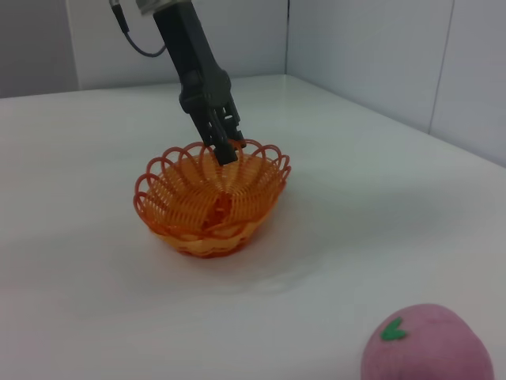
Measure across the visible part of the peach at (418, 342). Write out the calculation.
Real size ≈ 5.5 cm
Edge pixels: (368, 342), (481, 342)
Size in pixels = 481 - 368 = 113 px
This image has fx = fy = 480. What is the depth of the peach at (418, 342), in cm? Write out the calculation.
Distance from the camera = focal length · real size / size in pixels = 480 · 5.5 / 113 = 23.4 cm
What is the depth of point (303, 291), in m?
0.341
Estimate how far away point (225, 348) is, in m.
0.291
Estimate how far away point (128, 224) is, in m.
0.422
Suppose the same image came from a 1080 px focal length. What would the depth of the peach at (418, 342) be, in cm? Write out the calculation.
Distance from the camera = focal length · real size / size in pixels = 1080 · 5.5 / 113 = 52.6 cm
